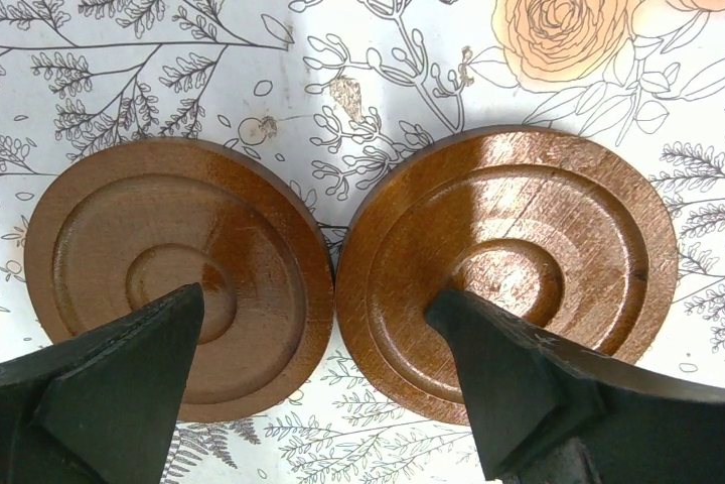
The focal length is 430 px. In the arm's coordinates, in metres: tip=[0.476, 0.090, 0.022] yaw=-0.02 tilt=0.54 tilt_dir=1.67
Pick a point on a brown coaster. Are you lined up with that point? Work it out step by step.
Brown coaster: at (166, 214)
Where the gripper would land: (324, 301)
Gap right in the image ≈ -0.052 m
Gap up in the image ≈ 0.030 m
Image right, in the arm's axes = (cos(yaw), sin(yaw)) = (cos(-0.02), sin(-0.02)) = (1.000, -0.020)
Image up, in the arm's axes = (-sin(yaw), cos(yaw)) = (0.020, 1.000)
Move = gap right × image right + gap up × image up = -0.052 × (1.000, -0.020) + 0.030 × (0.020, 1.000) = (-0.051, 0.031) m
Goal = tip + move = (0.476, 0.090) + (-0.051, 0.031) = (0.425, 0.121) m
Length of the move = √((-0.051)² + 0.031²) = 0.060 m
Lined up (within 0.02 m)? 0.060 ≥ 0.02, so no
